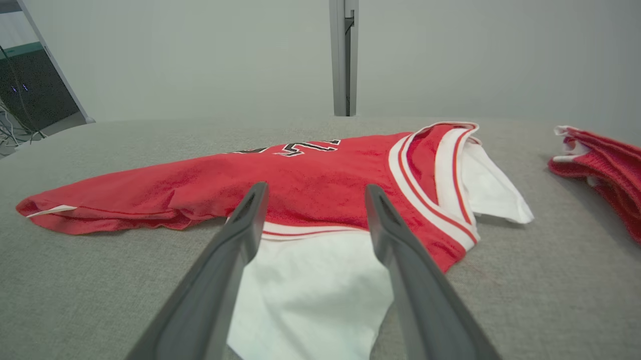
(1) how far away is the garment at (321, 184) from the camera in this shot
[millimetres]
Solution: 201 millimetres
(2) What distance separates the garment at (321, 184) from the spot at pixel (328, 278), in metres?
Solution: 0.075 metres
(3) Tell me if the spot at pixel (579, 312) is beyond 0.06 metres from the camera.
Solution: yep
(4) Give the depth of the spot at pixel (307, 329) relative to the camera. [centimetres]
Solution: 14.4 centimetres
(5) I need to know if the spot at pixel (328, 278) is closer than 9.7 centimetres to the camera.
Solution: nope
